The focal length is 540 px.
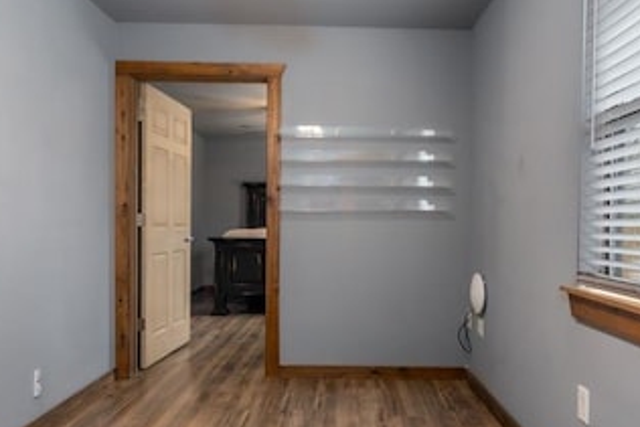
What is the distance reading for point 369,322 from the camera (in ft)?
11.7

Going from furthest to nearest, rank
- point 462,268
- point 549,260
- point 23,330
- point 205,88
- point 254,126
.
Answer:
point 254,126, point 205,88, point 462,268, point 23,330, point 549,260

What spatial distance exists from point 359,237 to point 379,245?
15cm

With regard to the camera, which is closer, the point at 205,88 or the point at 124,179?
the point at 124,179

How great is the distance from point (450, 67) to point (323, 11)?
0.92 metres

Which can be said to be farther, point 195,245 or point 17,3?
point 195,245

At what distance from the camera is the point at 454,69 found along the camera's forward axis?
3.56 m

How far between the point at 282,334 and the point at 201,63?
72.8 inches

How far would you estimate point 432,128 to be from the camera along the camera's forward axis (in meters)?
3.55

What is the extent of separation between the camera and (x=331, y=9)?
3.28 metres

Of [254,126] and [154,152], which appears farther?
[254,126]

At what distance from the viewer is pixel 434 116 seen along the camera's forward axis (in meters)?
3.55

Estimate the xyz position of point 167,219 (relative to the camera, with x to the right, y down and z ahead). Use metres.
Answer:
(-1.13, 0.05, 4.14)

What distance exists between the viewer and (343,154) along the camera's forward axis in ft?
11.7

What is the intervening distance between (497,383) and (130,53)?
3.02 metres

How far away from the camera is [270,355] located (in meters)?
3.56

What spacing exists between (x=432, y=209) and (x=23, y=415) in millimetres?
2521

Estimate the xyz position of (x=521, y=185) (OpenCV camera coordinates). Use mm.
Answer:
(956, -131, 2471)

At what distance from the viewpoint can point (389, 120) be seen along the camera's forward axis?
357cm

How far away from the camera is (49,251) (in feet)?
9.25

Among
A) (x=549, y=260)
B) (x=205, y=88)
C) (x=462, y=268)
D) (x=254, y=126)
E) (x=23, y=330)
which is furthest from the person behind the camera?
(x=254, y=126)

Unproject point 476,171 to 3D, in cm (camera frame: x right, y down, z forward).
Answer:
(101, -27, 335)

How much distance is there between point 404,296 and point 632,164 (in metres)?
2.17
